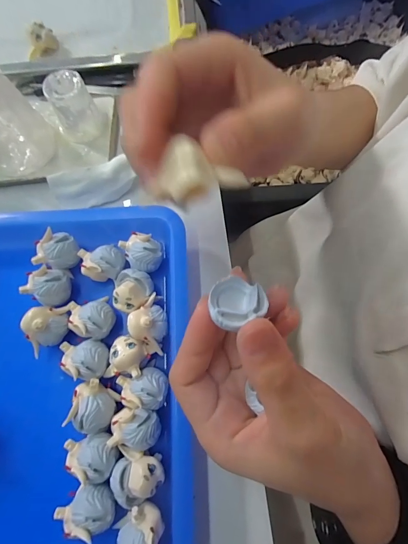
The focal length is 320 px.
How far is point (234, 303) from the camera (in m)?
0.128
